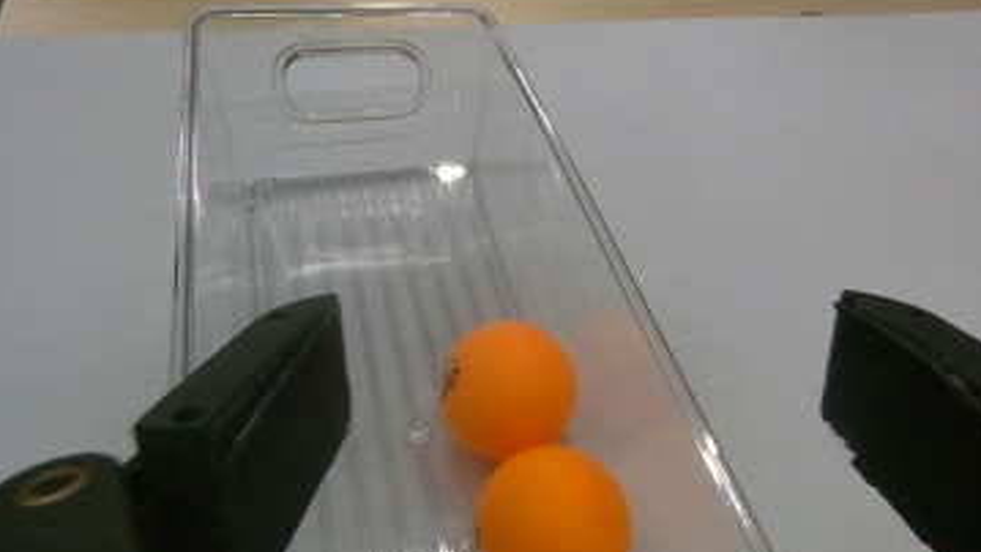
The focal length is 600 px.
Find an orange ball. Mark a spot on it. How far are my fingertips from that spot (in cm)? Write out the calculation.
Where the fingertips would meet: at (578, 326), depth: about 11.4 cm
Orange ball: at (553, 520), depth: about 13.6 cm
Forward = object depth - fingertip depth = 13.6 - 11.4 = 2.2 cm
Right of the fingertips: about -0.4 cm
Down from the fingertips: about 4.6 cm
Distance = sqrt(forward^2 + right^2 + down^2) = sqrt(2.2^2 + (-0.4)^2 + 4.6^2) = 5.1 cm
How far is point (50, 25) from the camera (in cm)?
31.8
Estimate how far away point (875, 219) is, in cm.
29.2
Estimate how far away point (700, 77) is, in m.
0.35
